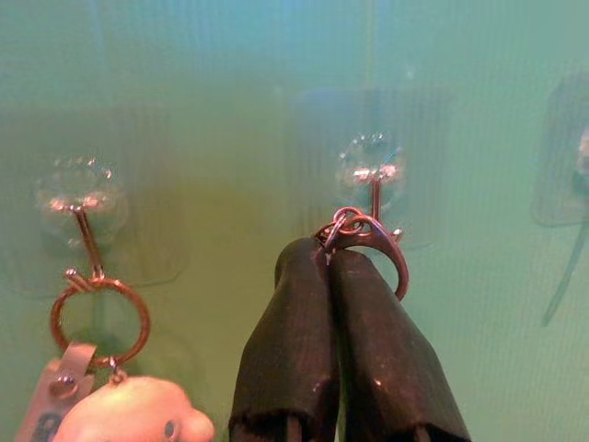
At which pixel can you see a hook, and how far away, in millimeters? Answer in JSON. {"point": [374, 189], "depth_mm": 122}
